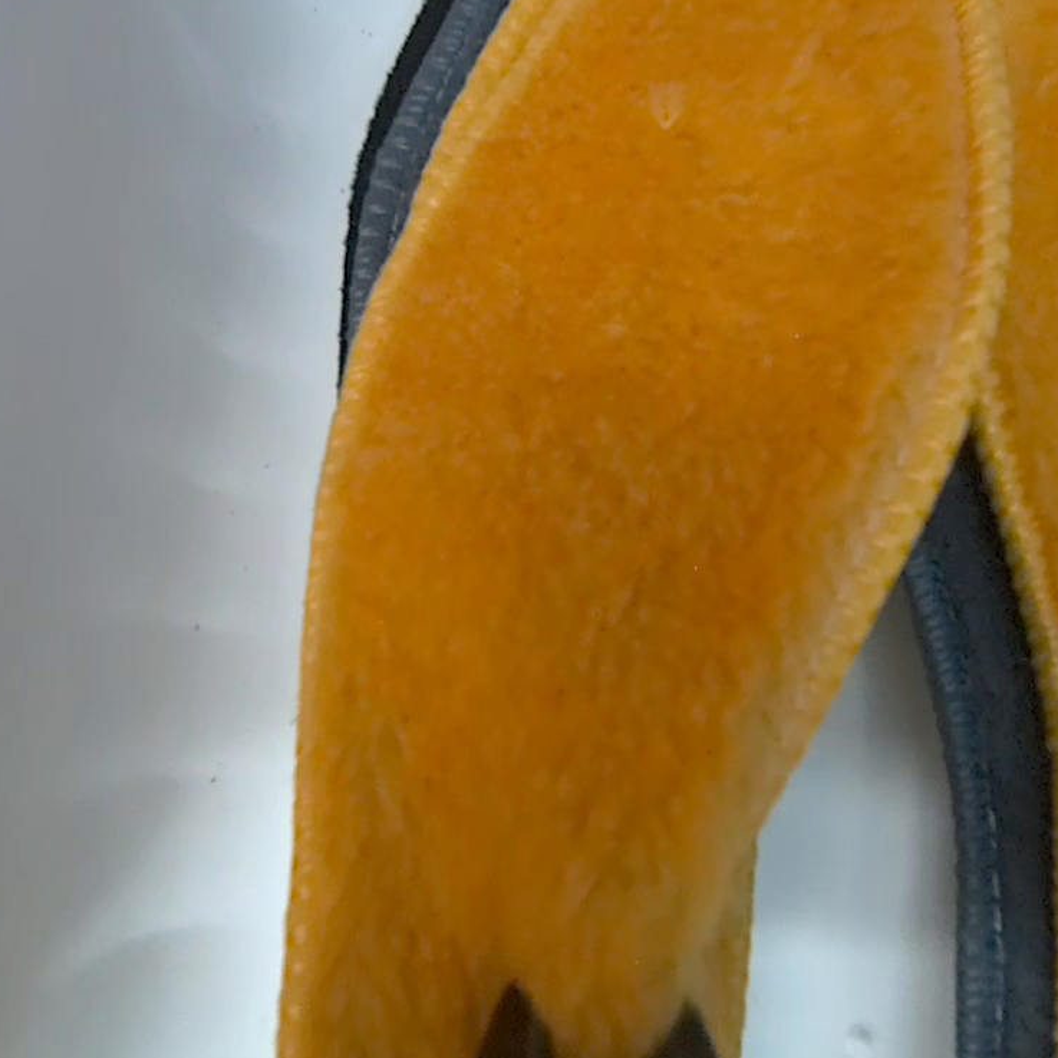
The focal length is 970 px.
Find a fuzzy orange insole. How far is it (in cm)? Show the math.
Pixel: (686, 299)
Edge pixels: (318, 508), (836, 688)
Apparent size = √((836 - 318)² + (688 - 508)²) = 548 px
Actual size ≈ 5.8 cm
Distance = focal length · actual size / apparent size = 970 · 5.8 / 548 = 10.3 cm
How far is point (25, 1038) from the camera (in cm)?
12.3
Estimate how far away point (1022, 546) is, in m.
0.139
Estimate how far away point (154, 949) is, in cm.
14.7
